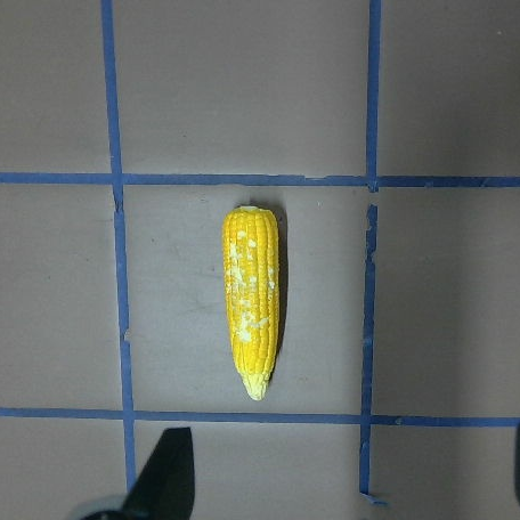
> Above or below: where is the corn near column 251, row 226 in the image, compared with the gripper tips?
Above
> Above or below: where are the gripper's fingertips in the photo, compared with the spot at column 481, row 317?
Below
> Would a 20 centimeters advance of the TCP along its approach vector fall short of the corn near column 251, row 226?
Yes
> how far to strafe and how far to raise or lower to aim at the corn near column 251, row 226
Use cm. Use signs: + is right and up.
-6.3, 4.4
